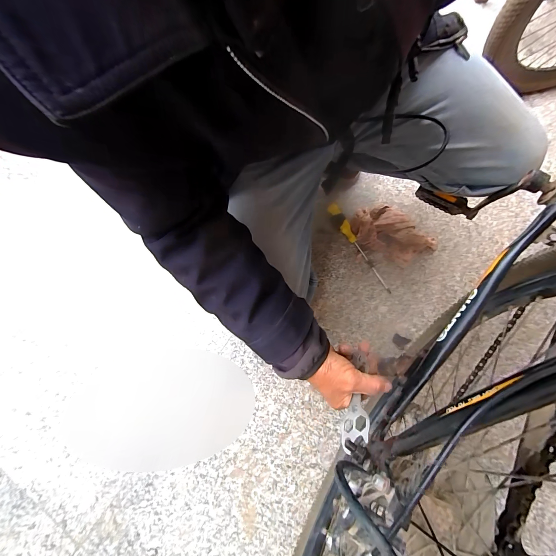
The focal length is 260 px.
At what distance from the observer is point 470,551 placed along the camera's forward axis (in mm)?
216

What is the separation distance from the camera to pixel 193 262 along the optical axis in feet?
0.949

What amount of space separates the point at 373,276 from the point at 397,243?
0.322 feet

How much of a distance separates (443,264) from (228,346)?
21.29 inches

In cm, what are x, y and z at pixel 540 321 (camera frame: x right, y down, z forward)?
(59.4, 9.8, 59.9)

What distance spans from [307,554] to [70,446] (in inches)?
19.58

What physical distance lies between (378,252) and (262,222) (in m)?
0.344

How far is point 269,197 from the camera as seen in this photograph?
42.1cm

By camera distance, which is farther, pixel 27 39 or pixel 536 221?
pixel 536 221

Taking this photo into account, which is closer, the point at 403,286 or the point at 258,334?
the point at 258,334

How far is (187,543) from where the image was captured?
1.657 ft

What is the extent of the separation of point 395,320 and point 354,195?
32.8cm

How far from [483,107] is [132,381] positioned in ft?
2.653

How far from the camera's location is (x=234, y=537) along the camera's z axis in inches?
19.96

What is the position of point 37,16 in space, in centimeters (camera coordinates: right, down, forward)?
(-9.0, -9.8, 9.9)

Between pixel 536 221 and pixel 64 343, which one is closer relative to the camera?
pixel 536 221

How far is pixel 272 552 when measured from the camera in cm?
50.2

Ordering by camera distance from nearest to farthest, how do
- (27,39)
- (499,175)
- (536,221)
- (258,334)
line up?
(27,39)
(258,334)
(536,221)
(499,175)

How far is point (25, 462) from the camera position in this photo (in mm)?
537

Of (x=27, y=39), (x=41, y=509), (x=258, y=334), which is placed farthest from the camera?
(x=41, y=509)

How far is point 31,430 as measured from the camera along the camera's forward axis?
1.804 feet

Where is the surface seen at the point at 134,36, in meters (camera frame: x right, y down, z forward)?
(-0.061, -0.102, 0.112)

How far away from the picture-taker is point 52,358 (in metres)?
0.591
